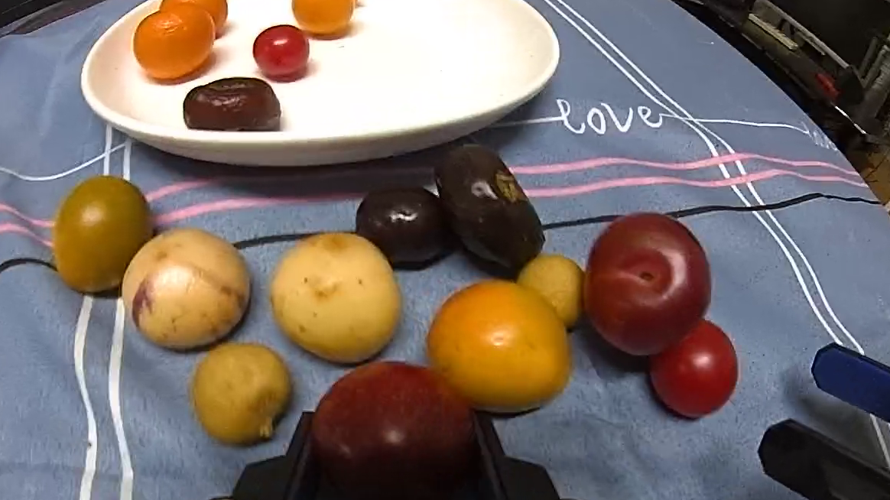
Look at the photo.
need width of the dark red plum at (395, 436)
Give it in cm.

3.7 cm

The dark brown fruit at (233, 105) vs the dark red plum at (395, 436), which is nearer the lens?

the dark red plum

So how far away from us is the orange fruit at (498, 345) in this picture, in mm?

115 mm

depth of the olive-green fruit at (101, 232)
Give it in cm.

13.2 cm

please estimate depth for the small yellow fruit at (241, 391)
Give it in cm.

11.4 cm

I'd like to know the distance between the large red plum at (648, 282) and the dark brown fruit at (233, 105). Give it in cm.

15.6 cm

